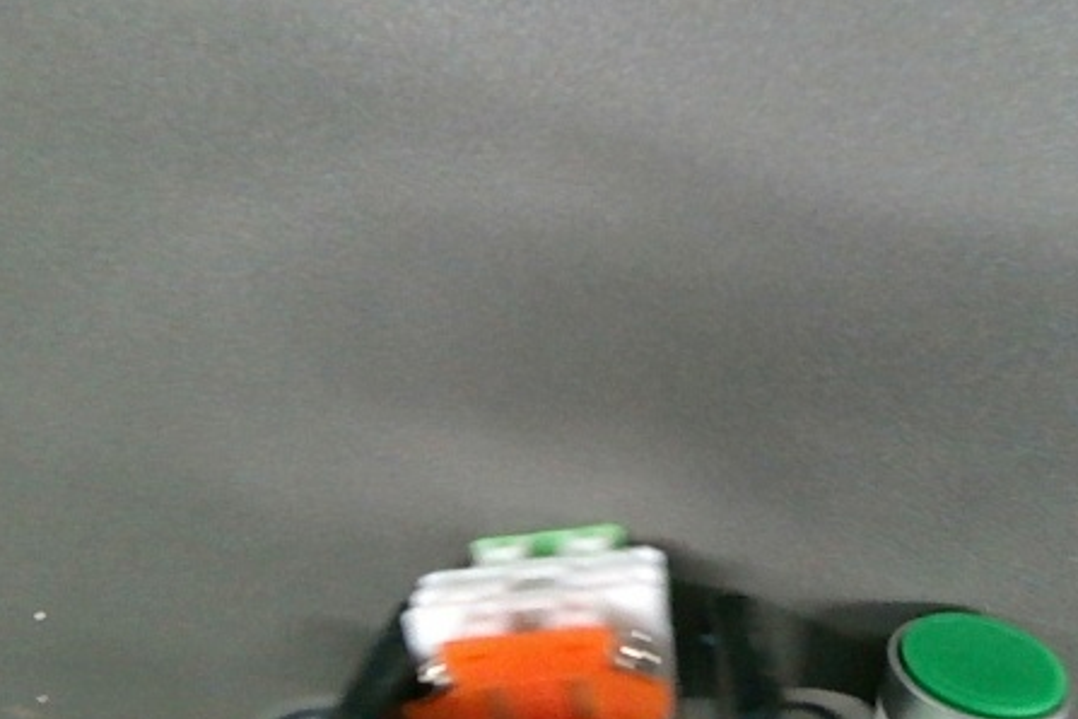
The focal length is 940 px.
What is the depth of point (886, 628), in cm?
15.5
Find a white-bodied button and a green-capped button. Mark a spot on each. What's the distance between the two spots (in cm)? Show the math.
White-bodied button: pixel (539, 703), depth ≈ 12.5 cm
Green-capped button: pixel (975, 681), depth ≈ 13.7 cm
Offset across the image ≈ 6.3 cm
Depth offset = 13.7 - 12.5 = 1.2 cm
Distance = √(offset across the image² + depth offset²) = √(6.3² + 1.2²) = 6.4 cm
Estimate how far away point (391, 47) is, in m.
0.13
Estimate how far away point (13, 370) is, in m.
0.14
